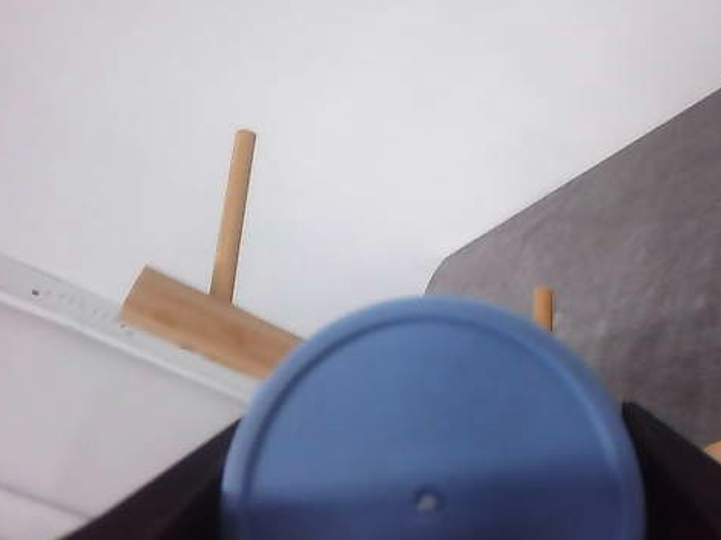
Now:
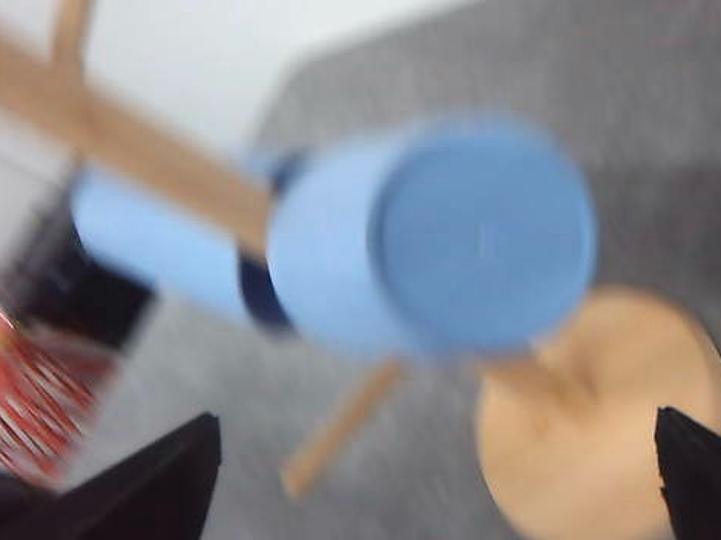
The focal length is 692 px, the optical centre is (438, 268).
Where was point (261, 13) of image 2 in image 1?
[400, 225]
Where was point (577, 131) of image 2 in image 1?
[677, 278]
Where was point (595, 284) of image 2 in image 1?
[717, 424]
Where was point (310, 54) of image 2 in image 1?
[445, 250]
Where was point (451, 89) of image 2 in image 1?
[563, 260]
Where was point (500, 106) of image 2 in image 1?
[607, 267]
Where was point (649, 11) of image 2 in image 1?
out of view
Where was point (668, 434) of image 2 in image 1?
on the gripper
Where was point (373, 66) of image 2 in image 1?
[496, 251]
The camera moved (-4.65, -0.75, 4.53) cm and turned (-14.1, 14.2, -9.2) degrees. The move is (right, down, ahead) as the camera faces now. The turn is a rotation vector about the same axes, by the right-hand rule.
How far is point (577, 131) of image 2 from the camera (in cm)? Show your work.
Match in image 1: (677, 278)
Lens distortion: small
Without the rotation = (677, 278) rotated by (14.1, -14.2, 9.2) degrees = (509, 133)
Shift in x = 509 - 577 = -68 px
Pixels from centre = 509 - 438 = 71 px
Depth = (focal length · move right - pixels from centre · move ahead) / shift = (692 · (-4.65) - 71 · 4.53) / (-68) = (-3217.8 - 321.63) / (-68) = -3539.43 / (-68) = 52.1 cm
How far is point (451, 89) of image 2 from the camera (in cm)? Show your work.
Match in image 1: (563, 260)
Lens distortion: small
Without the rotation = (563, 260) rotated by (14.1, -14.2, 9.2) degrees = (405, 94)
Shift in x = 405 - 451 = -46 px
Pixels from centre = 405 - 438 = -33 px
Depth = (focal length · move right - pixels from centre · move ahead) / shift = (692 · (-4.65) - (-33) · 4.53) / (-46) = (-3217.8 - (-149.49)) / (-46) = -3068.31 / (-46) = 66.7 cm
